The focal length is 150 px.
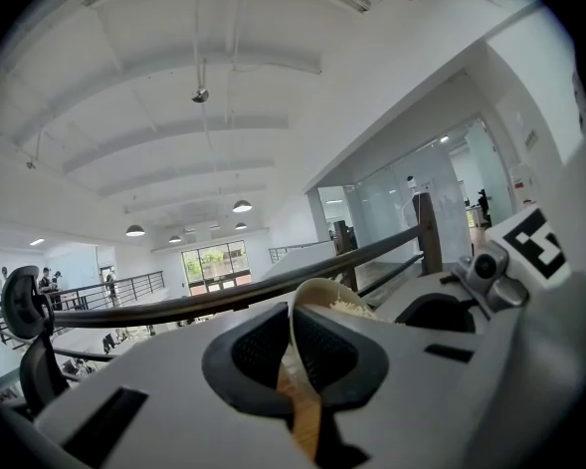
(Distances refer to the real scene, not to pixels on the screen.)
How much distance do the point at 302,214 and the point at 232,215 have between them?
401.7 centimetres

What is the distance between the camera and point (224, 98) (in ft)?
6.545

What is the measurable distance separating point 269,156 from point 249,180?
128.4 centimetres

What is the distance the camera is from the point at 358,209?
4.447 meters

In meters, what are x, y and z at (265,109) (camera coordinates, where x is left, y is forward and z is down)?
(0.562, 2.545, -2.602)

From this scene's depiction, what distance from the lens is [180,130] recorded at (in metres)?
2.286

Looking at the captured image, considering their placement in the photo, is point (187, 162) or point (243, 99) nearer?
point (243, 99)

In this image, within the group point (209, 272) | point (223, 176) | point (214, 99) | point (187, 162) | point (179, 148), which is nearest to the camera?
point (214, 99)

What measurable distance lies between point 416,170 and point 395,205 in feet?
3.345

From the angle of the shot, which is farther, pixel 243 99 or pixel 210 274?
pixel 210 274

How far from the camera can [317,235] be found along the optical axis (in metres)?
3.705

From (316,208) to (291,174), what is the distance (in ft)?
3.607

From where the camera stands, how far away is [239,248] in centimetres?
665.5

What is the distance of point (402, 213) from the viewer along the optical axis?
3184 millimetres

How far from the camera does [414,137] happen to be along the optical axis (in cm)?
212.3

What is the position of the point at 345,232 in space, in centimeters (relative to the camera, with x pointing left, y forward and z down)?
(-92.7, 258.2, -3.3)

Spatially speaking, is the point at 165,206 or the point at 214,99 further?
the point at 165,206

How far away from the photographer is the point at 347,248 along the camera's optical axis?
2580 millimetres

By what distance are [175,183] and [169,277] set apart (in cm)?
461.6

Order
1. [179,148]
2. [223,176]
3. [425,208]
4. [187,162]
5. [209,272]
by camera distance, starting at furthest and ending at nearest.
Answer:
[209,272]
[223,176]
[187,162]
[179,148]
[425,208]

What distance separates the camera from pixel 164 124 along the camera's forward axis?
202.5 cm

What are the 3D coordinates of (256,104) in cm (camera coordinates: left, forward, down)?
(70.9, 235.3, -257.0)

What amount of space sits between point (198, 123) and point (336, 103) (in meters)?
2.737
